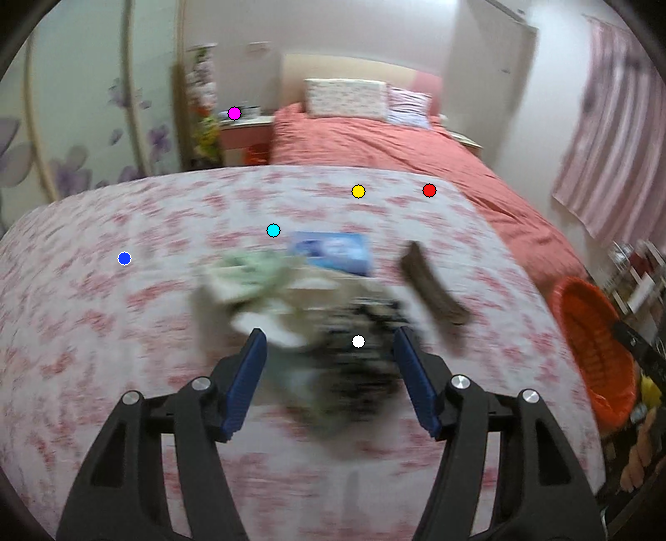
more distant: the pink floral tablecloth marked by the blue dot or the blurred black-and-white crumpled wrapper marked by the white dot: pink floral tablecloth
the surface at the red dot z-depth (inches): 16.0
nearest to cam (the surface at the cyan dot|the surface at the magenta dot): surface at the cyan dot
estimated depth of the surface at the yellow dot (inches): 14.4
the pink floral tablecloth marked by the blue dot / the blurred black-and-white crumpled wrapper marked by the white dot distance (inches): 10.8
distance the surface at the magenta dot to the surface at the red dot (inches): 75.7
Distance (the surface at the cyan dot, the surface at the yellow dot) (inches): 6.1
